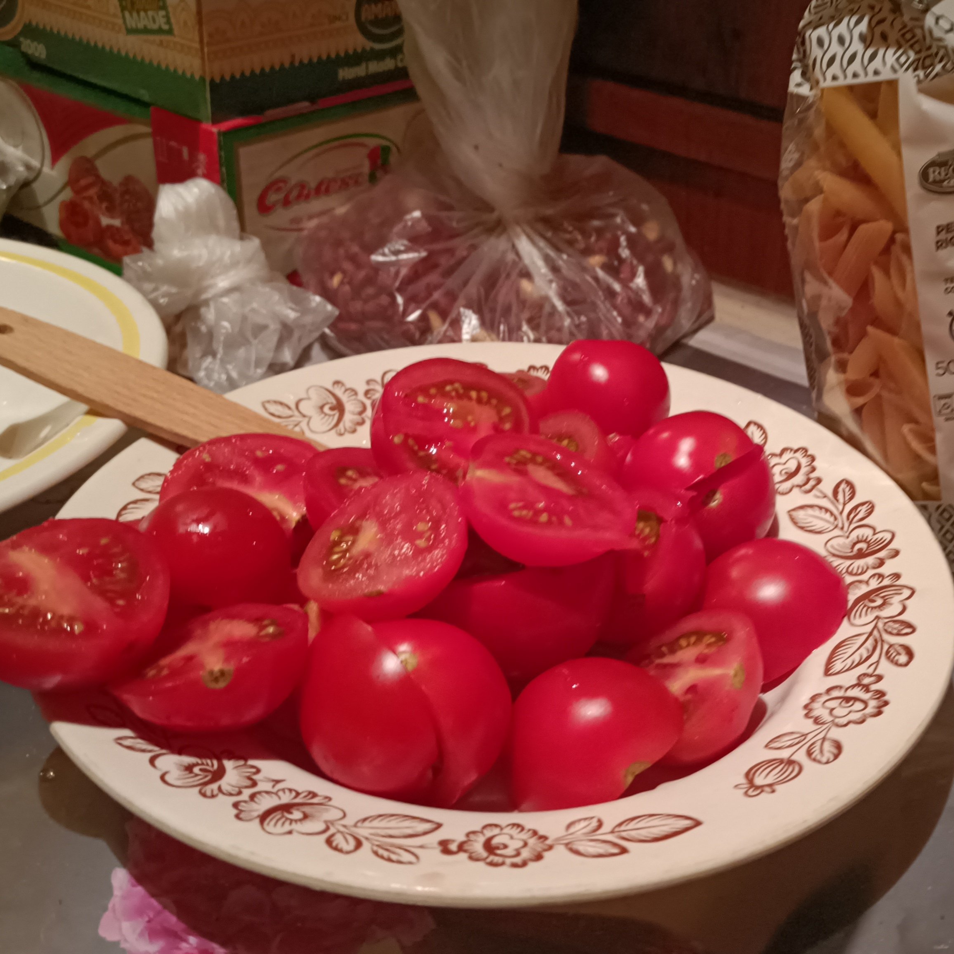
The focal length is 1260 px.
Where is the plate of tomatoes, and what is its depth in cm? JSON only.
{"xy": [478, 627], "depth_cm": 31.7}
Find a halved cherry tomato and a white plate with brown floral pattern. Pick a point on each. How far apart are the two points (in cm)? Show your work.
Halved cherry tomato: at (59, 603), depth ≈ 28.4 cm
White plate with brown floral pattern: at (591, 839), depth ≈ 27.3 cm
Difference across the image ≈ 13.1 cm
Depth difference = 28.4 − 27.3 = 1.1 cm
Straight-line distance = √(difference across the image² + depth difference²) = √(13.1² + 1.1²) = 13.1 cm
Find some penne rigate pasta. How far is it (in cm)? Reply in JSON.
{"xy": [865, 277], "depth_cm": 38.4}
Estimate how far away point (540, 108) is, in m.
0.517
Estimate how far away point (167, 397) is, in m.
0.381
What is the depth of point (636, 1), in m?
0.553
